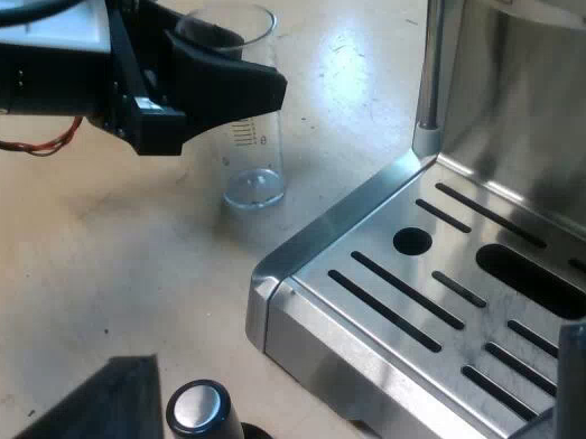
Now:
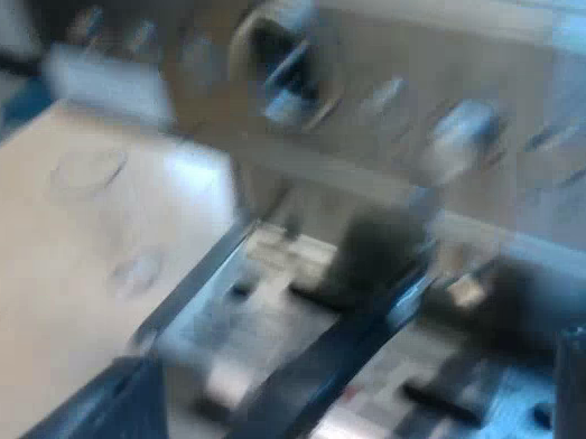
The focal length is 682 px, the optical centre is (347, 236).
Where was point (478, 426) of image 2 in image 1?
out of view
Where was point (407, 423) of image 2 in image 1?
out of view
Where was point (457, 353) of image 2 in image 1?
out of view
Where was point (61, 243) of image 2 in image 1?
hidden
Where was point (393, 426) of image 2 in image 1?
out of view
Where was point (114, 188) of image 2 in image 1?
hidden
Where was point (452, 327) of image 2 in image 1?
out of view
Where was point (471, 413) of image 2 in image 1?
out of view
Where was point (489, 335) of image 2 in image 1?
out of view
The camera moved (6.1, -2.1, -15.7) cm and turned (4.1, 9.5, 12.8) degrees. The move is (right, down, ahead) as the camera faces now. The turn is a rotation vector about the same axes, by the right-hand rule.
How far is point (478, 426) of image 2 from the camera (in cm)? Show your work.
Same point in image 1: out of view, so can't triangulate
Estimated depth ~ 41.5 cm
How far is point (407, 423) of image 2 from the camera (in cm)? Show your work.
Same point in image 1: out of view, so can't triangulate
Estimated depth ~ 42.2 cm
